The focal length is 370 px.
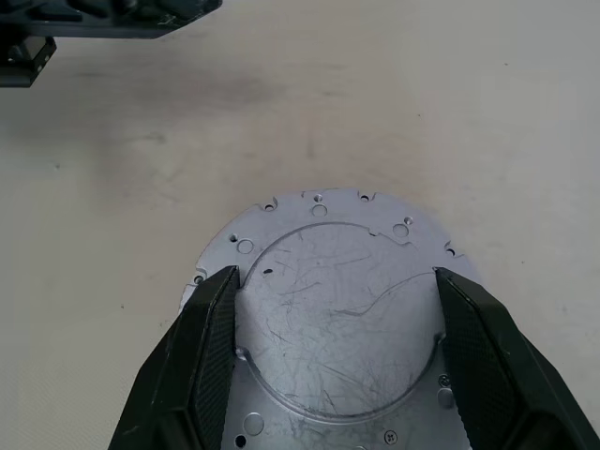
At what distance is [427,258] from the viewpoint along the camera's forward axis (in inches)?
4.23

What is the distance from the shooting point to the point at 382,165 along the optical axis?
0.166 meters

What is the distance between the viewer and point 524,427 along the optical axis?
0.062m

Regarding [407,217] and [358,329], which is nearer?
[358,329]

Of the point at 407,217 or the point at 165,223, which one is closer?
the point at 407,217

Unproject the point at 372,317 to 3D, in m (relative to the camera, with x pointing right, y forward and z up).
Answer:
(0.020, 0.096, -0.025)

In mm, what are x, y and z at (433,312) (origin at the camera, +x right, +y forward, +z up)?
(36, 98, -24)

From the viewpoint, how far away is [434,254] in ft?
0.357

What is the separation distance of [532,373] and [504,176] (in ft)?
0.392

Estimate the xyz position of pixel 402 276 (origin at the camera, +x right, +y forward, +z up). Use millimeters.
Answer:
(30, 103, -15)

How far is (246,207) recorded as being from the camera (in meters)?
0.154

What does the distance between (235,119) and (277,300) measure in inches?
4.24

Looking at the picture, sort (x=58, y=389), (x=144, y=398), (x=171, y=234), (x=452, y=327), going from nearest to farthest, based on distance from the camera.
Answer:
(x=144, y=398) < (x=452, y=327) < (x=58, y=389) < (x=171, y=234)

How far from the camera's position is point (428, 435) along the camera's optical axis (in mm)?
86

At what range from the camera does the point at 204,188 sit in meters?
0.158

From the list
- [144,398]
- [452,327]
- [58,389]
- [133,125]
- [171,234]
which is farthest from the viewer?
[133,125]

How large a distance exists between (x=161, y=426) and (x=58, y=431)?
2.87 inches

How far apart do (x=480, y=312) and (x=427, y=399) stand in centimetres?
2.7

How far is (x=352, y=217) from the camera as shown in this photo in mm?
114

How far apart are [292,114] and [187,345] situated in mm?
135

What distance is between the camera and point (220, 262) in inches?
4.27

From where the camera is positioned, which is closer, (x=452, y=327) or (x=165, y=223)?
(x=452, y=327)
